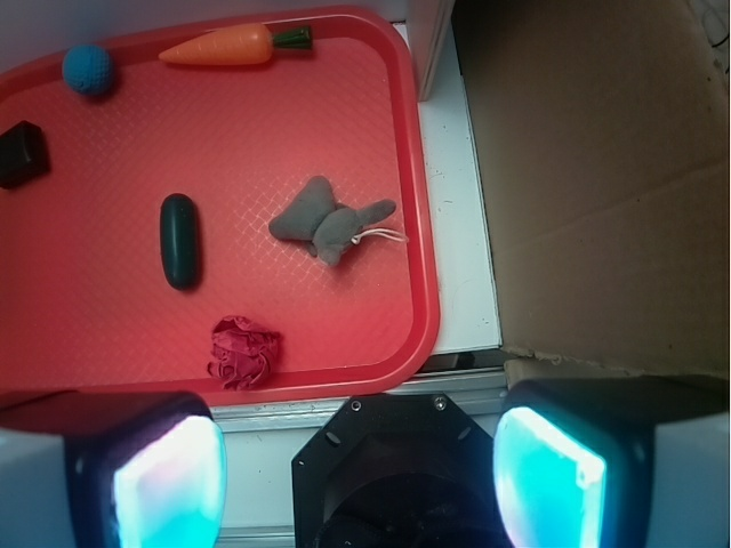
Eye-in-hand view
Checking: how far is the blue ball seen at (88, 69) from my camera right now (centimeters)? The blue ball seen at (88, 69) sits about 29.5 centimeters away.
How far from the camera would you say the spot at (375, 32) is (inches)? It's roughly 11.8 inches from the lens.
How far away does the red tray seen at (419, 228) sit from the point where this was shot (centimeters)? About 28.3 centimeters.
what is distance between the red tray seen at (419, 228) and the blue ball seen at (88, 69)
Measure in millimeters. Estimated: 306 millimeters.
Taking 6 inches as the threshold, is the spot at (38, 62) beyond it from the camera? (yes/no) yes
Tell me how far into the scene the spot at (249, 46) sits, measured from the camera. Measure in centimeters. Roughly 29.7 centimeters.
